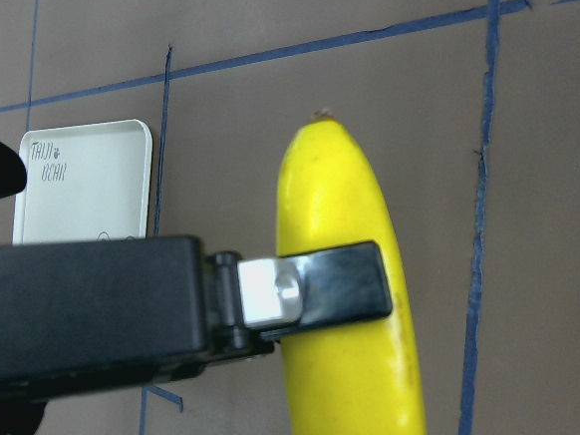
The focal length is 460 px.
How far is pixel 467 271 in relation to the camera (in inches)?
13.99

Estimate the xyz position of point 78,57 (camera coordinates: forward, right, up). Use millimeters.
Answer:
(735, -338, 255)

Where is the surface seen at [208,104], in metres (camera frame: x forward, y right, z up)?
(0.543, -0.096, 0.134)

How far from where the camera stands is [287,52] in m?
0.47

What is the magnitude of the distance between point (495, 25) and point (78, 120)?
0.62 m

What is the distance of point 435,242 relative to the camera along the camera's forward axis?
372mm

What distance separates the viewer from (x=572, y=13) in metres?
0.32

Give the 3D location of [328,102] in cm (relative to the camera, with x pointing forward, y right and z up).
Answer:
(43.9, 3.7, 11.0)

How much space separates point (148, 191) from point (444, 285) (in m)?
0.40

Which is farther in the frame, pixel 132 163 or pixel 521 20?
pixel 132 163

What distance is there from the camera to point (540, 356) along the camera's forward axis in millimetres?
323

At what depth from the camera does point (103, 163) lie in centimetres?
67.4

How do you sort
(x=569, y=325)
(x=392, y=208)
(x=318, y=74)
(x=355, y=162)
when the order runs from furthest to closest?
(x=318, y=74) → (x=392, y=208) → (x=569, y=325) → (x=355, y=162)

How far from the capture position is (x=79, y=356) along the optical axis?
10.2cm

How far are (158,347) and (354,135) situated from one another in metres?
0.34

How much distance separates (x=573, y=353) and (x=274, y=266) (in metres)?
0.28

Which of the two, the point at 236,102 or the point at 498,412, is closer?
the point at 498,412

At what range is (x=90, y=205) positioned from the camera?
2.266 feet

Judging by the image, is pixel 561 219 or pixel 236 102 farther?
pixel 236 102

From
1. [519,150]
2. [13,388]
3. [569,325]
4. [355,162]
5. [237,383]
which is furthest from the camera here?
[237,383]

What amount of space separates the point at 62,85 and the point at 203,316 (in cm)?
78.2

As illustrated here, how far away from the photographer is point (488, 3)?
351 mm

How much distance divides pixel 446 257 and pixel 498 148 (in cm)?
9.3
